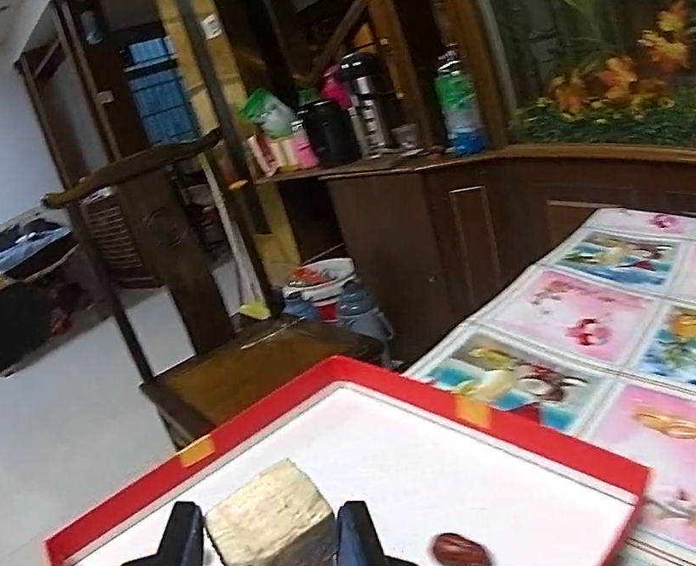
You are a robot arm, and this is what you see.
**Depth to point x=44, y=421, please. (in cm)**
221.4 centimeters

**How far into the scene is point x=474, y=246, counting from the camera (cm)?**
162.1 centimeters

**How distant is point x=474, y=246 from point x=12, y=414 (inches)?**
97.8 inches

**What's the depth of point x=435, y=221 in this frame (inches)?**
62.7 inches

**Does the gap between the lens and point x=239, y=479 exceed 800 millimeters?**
No

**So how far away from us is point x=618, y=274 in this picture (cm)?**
52.1 centimeters

